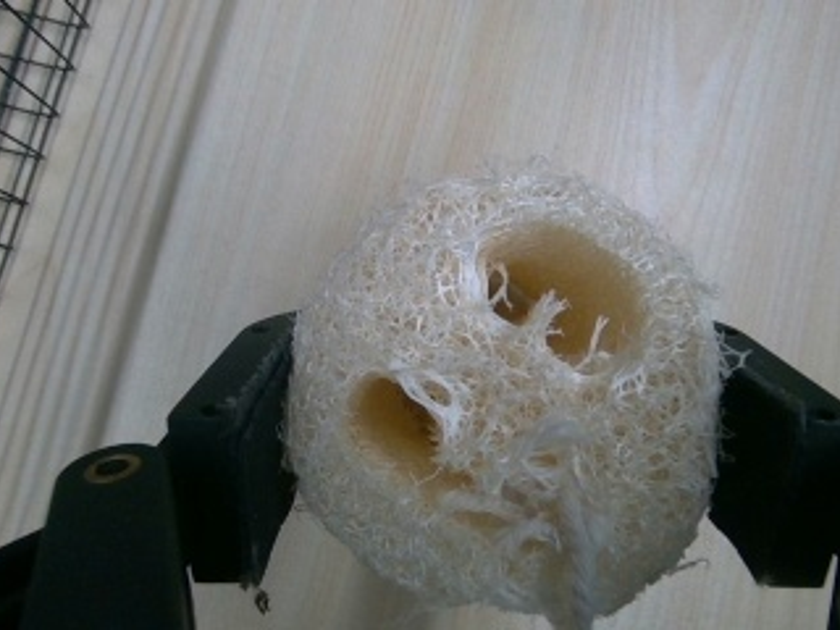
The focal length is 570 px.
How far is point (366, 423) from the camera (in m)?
0.075
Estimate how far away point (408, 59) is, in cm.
16.8
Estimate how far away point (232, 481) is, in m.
0.068
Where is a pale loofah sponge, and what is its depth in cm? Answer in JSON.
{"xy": [507, 387], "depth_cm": 7.2}
